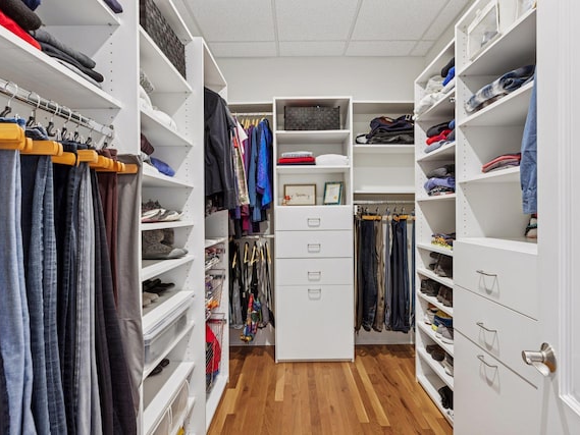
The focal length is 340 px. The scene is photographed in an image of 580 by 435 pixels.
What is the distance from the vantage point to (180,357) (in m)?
1.73

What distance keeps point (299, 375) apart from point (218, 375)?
588 mm

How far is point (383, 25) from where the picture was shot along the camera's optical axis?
252 centimetres

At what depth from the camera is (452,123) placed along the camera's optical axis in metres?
1.94

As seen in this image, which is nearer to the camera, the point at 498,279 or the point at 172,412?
the point at 498,279

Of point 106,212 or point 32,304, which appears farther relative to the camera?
point 106,212

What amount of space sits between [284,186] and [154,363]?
1984 millimetres

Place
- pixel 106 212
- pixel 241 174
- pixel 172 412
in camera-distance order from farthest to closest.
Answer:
pixel 241 174 → pixel 172 412 → pixel 106 212

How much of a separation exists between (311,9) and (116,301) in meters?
2.22

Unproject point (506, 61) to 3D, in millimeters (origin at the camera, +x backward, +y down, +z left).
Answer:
(-1573, -728, -1009)

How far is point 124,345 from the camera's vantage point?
918 millimetres

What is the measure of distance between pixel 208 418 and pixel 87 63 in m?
1.82

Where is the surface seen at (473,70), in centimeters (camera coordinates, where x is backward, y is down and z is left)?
(-170, -74, -92)

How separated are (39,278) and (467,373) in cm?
158

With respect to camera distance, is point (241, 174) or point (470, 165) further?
point (241, 174)

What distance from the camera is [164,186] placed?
5.62ft

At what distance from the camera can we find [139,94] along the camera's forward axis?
1.08m

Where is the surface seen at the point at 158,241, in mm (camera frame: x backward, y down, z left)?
(-1601, 116, 620)

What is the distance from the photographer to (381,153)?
119 inches

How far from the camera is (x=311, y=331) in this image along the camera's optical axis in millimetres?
2671

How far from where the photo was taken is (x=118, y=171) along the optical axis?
96cm

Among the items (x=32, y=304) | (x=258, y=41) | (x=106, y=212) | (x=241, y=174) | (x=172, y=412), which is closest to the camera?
(x=32, y=304)

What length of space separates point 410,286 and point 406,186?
893 millimetres
